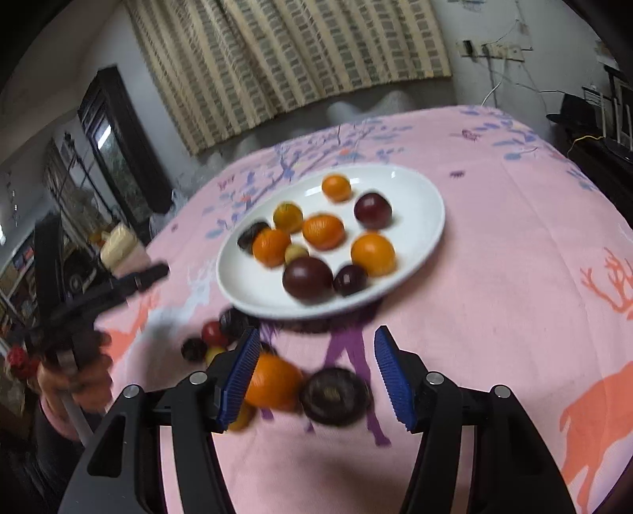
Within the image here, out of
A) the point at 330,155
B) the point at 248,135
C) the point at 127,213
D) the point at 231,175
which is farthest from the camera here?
the point at 127,213

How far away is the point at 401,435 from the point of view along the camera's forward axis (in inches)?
4.54

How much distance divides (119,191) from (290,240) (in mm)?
1982

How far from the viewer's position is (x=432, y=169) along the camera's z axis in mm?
315

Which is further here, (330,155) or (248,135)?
(248,135)

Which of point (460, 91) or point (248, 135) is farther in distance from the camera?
point (248, 135)

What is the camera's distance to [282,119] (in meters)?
1.047

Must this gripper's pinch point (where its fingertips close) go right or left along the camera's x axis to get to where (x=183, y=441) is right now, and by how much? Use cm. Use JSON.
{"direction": "left", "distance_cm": 3.6}

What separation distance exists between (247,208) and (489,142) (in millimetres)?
479

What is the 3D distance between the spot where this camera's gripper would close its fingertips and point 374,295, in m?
0.053

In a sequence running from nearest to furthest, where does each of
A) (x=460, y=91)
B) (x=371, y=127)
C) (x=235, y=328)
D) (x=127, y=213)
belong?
(x=235, y=328) < (x=371, y=127) < (x=460, y=91) < (x=127, y=213)

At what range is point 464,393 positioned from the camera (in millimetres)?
69

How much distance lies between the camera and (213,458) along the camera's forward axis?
1.76 inches

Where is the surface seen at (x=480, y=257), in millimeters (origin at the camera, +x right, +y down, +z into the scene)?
(143, -10, 181)

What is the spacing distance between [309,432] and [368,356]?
0.069 metres

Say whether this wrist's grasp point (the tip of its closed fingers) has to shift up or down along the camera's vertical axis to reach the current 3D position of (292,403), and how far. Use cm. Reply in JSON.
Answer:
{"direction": "down", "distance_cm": 4.8}

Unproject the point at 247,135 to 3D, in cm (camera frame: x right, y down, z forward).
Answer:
(-38.1, -73.0, 113.9)

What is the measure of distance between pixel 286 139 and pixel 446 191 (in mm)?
1083

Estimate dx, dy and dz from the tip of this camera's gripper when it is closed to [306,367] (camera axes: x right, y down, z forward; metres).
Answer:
(-0.010, 0.039, 0.047)

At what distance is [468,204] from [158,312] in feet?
1.443

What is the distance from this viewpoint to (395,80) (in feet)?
2.239

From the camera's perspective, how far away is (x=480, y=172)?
0.262m

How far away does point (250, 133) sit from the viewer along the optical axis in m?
1.129

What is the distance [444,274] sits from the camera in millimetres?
187

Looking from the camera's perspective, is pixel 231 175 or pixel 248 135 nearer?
pixel 231 175

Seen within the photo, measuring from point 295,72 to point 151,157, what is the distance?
1217 millimetres

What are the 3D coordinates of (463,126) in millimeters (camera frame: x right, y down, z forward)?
(327, -322, 405)
